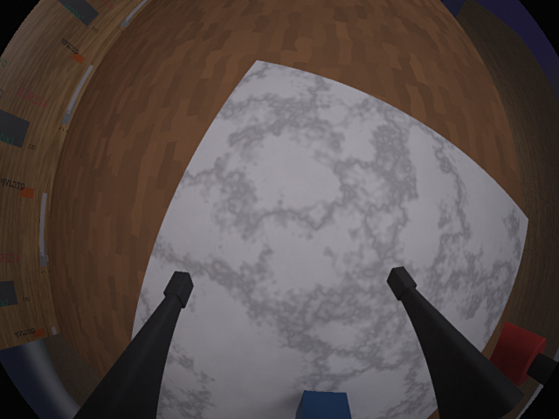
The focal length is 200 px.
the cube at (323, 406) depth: 3.7 in.
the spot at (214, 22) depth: 6.6 in.
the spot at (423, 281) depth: 4.4 in.
